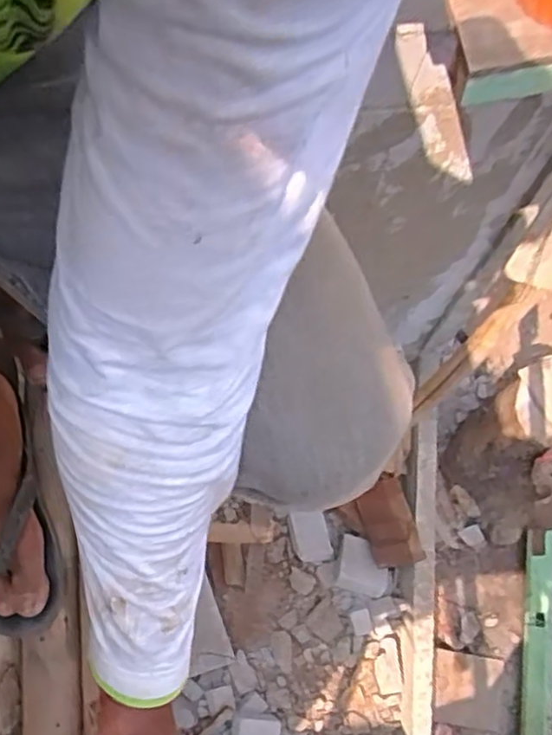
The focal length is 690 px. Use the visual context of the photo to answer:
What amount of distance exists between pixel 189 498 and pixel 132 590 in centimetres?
7.5

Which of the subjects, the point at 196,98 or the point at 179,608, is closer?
the point at 196,98

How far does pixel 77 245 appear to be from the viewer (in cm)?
28.5

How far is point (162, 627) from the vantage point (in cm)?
40.0

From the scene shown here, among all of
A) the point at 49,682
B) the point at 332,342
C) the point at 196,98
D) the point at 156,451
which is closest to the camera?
the point at 196,98

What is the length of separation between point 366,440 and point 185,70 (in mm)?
224

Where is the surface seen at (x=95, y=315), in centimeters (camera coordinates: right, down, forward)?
(-7.6, -2.0, 29.1)

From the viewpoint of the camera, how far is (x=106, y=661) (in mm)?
413

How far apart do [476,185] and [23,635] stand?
2.315 m

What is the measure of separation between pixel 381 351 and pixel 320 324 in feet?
0.151

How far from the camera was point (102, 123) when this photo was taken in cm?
24.4

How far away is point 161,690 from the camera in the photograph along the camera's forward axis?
1.388 feet

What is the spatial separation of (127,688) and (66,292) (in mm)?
267

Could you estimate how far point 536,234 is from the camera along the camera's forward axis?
130.1 centimetres

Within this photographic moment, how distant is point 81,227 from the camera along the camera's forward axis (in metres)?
0.278

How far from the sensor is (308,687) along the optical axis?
2684 millimetres

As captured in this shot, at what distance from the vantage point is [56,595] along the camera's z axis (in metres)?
0.579

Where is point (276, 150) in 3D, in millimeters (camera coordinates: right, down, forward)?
(-3, -68, 252)

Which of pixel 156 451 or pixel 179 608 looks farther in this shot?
pixel 179 608

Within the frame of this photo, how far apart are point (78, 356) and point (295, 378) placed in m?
0.120

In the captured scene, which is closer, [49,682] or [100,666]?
[100,666]

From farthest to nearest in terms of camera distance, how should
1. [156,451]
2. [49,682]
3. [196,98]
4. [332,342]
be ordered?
[49,682] → [332,342] → [156,451] → [196,98]

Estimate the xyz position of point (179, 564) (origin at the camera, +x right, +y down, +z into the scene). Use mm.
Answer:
(-57, 117, 390)
